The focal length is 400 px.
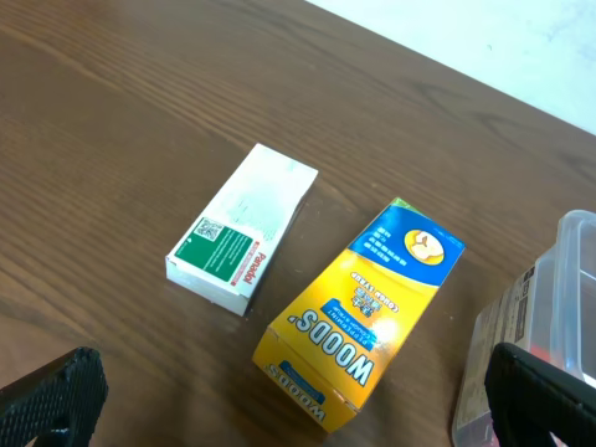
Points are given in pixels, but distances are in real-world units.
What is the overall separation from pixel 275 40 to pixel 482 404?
16.33 inches

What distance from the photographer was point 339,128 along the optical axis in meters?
0.385

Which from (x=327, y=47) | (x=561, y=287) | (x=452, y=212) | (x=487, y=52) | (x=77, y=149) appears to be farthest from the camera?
(x=487, y=52)

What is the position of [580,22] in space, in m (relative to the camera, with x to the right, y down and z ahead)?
(0.324, -0.230, 0.467)

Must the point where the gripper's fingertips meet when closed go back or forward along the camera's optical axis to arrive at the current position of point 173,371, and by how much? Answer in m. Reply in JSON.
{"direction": "forward", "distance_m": 0.112}

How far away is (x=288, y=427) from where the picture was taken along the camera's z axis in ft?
0.676

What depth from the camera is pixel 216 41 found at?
425mm

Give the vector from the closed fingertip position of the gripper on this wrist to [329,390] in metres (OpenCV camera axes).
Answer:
(0.018, 0.043, 0.090)

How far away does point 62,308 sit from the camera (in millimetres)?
210

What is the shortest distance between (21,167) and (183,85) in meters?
0.157

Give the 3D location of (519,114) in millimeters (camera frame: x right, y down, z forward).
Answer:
(279, -137, 513)

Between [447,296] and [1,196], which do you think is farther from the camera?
[447,296]

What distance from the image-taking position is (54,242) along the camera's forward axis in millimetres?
232

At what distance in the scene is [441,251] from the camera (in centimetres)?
25.7

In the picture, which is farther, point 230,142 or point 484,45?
point 484,45

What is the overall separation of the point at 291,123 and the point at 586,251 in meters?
0.245

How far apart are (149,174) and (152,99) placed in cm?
8.8

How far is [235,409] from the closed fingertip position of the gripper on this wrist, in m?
0.128

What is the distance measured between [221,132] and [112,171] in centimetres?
9.7

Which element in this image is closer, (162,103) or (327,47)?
(162,103)

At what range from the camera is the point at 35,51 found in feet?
1.099

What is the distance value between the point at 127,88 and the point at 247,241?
19.6 cm

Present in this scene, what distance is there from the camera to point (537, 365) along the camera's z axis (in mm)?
81

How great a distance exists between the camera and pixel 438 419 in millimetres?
232

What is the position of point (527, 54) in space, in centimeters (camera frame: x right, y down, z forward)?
(28.4, -21.1, 50.5)

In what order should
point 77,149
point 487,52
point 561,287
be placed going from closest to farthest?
point 561,287, point 77,149, point 487,52

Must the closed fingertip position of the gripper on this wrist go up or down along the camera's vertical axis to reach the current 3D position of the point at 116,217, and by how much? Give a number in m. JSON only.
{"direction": "up", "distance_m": 0.038}
